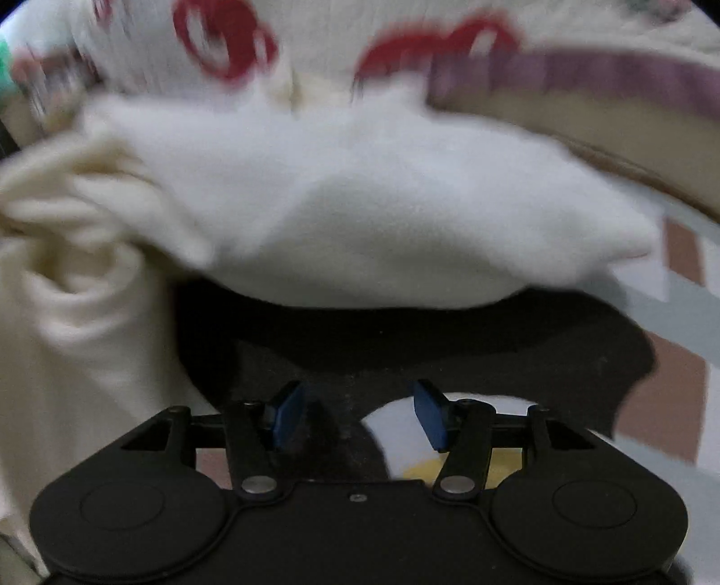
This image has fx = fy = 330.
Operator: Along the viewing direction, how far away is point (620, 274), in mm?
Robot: 177 millimetres
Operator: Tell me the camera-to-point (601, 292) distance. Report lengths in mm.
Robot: 174 millimetres
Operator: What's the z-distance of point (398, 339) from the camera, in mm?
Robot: 189 millimetres
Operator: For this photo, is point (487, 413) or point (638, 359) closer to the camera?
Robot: point (487, 413)
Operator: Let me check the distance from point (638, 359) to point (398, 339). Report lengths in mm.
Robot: 149 millimetres
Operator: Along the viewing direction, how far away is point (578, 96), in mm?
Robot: 202 millimetres
